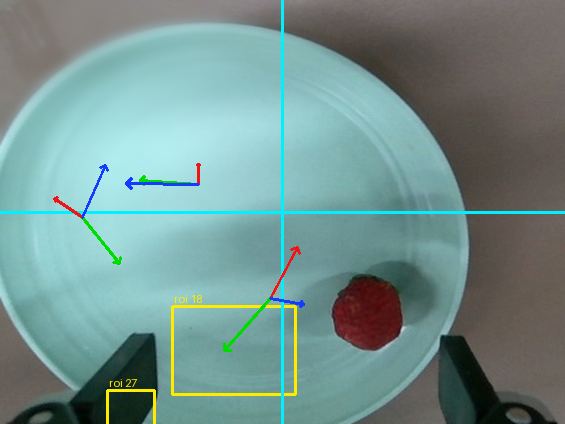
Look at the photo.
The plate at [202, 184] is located 85 millimetres from the end effector's fingertips.
